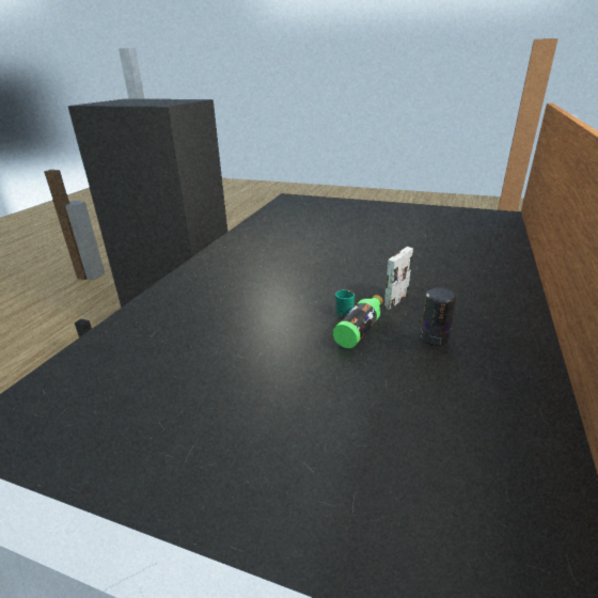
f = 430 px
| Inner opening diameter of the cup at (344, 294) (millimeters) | 45 |
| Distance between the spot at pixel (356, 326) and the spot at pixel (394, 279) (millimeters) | 207 |
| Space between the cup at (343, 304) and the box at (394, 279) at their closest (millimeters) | 87 |
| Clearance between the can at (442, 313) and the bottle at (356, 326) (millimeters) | 106 |
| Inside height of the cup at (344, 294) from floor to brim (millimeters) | 48 |
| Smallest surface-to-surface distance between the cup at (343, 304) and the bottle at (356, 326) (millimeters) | 15 |
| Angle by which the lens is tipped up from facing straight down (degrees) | 61 |
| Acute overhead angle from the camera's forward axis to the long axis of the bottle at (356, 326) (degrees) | 32 |
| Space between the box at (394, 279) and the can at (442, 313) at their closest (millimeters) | 124 |
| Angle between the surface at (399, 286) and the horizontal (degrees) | 90 |
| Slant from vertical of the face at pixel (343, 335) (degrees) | 0 |
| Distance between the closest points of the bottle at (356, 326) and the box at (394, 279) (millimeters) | 20 |
